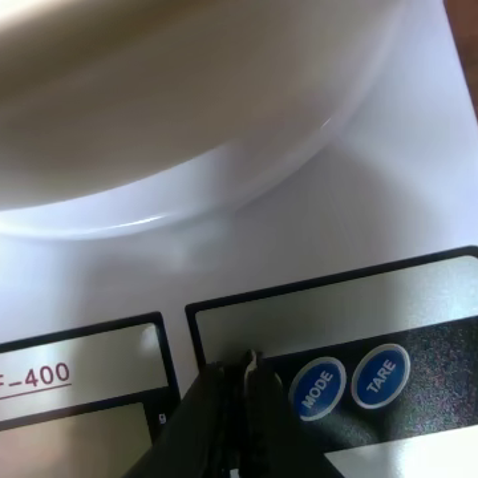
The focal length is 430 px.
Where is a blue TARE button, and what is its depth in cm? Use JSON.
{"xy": [381, 376], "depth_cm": 9.5}
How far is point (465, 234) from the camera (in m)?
0.094
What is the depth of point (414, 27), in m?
0.097
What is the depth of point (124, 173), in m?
0.096
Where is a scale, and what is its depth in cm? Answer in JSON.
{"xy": [32, 337], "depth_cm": 9.6}
